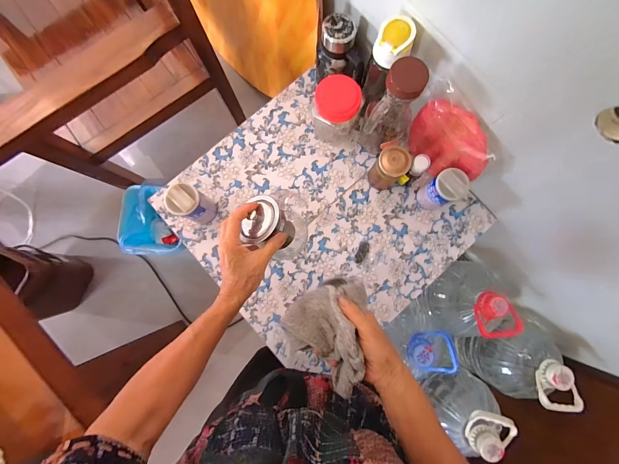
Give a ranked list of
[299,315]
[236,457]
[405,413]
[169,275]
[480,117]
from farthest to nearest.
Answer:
[169,275]
[480,117]
[299,315]
[405,413]
[236,457]

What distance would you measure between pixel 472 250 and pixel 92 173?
3.860ft

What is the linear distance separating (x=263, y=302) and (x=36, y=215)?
1188 millimetres

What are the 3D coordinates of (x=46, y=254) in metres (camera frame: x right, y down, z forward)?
(-0.935, 0.080, 1.064)

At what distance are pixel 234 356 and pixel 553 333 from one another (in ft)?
3.951

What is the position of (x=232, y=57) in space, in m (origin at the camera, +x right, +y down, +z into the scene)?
(-0.315, -0.721, 1.207)

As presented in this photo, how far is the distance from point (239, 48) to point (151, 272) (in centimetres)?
94.8

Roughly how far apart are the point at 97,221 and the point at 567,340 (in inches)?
68.10

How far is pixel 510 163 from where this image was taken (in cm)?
53.3

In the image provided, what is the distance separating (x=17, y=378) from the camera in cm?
54.4

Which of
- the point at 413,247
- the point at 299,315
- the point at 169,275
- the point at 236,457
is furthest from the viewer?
the point at 169,275

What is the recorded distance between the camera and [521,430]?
98.2cm

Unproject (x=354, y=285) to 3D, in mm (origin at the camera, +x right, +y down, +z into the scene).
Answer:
(62, 72, 400)

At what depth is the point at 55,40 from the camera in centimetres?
92.8

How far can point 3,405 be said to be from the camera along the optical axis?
0.525m

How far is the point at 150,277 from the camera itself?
121.0cm

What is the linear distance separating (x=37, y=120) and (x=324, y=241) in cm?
68.7

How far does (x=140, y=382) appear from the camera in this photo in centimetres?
32.1

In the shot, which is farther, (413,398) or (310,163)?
(310,163)

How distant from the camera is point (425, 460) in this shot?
1.080 ft

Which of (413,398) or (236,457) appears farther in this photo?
(413,398)

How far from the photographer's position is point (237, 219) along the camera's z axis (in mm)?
404

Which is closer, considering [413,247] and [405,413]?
[405,413]
